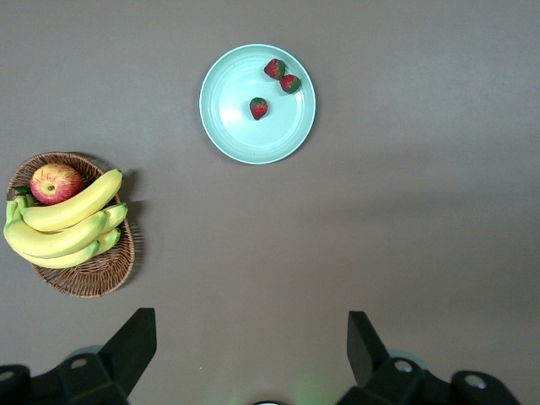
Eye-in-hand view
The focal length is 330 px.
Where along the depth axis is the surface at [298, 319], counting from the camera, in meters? 0.669 m
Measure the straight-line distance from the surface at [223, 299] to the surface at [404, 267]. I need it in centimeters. 36.8 cm
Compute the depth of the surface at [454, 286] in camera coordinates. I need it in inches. 25.8 in
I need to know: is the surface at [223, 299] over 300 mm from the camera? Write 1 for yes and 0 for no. 1
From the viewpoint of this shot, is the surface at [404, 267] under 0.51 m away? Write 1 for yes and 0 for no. 0
